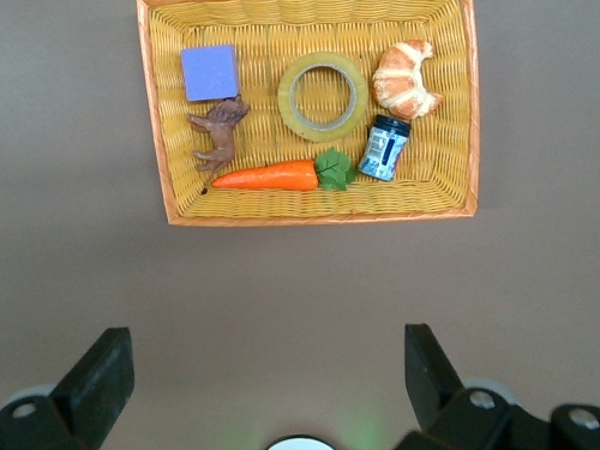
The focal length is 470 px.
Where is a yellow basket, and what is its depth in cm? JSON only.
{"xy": [275, 24], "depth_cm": 59.6}
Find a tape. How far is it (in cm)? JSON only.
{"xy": [312, 131], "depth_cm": 58.2}
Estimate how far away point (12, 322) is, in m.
0.688
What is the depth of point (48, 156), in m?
0.644
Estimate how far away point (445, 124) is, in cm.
60.5
